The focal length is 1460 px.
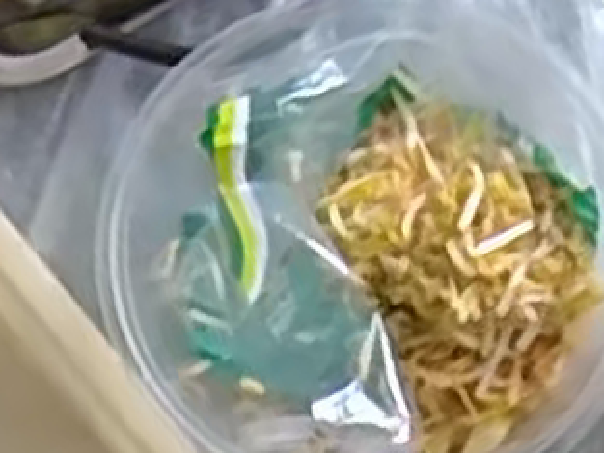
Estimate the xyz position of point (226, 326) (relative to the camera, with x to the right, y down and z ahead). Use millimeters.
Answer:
(-25, 33, 486)

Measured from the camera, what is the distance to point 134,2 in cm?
51.7

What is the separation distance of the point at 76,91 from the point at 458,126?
0.152 m

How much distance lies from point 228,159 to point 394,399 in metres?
0.091

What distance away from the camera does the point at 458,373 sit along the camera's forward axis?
1.551ft

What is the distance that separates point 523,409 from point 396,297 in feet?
0.184

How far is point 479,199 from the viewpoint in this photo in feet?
1.520

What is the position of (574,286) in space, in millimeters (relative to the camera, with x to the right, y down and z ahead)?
(87, 19, 462)

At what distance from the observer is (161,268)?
0.480 meters

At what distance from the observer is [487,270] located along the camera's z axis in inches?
17.98

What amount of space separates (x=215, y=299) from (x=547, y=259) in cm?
11.0

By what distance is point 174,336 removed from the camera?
18.77 inches

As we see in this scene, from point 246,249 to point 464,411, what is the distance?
9.2 centimetres

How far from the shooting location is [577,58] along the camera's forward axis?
520 mm

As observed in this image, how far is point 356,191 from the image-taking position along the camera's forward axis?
477 millimetres

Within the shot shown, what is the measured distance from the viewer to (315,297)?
1.517 ft

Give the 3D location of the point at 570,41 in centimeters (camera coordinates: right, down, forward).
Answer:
(9.7, -6.7, 52.3)
